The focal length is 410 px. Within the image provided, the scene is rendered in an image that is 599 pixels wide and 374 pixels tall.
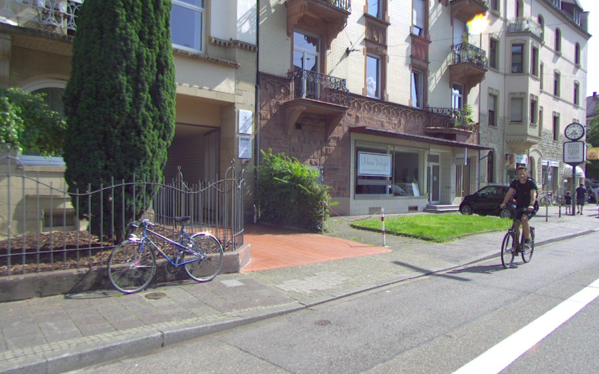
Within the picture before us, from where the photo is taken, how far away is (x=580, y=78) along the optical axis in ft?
120

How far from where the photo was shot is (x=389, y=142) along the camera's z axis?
19.2 m

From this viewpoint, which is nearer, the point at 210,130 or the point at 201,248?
the point at 201,248

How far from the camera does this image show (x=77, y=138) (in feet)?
19.1

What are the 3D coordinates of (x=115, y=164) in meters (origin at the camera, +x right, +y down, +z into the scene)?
(-2.66, -0.31, 5.91)

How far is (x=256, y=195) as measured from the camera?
46.2 feet

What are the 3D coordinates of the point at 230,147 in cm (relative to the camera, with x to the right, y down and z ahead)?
(-226, -126, 1356)

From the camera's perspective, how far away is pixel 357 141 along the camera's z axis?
1867 cm

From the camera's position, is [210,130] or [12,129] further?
[210,130]

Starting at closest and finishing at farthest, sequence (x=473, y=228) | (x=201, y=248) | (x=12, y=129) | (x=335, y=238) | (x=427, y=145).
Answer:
(x=12, y=129), (x=201, y=248), (x=335, y=238), (x=473, y=228), (x=427, y=145)

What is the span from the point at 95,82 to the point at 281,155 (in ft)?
31.1

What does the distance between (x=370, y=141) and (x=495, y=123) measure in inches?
463

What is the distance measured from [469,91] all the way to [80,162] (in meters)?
22.8

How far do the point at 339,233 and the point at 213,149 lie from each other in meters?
5.91

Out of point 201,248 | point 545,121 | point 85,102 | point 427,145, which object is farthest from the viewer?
point 545,121

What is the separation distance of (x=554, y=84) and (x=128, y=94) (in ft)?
116

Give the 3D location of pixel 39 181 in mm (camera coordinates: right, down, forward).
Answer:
(-3167, -63, 4952)

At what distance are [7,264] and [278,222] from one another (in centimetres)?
846

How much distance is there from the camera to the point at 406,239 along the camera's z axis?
35.3 ft

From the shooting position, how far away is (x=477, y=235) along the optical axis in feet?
39.3

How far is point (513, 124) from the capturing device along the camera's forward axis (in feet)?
88.4

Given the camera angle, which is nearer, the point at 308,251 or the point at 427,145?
the point at 308,251

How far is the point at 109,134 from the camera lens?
5.92m
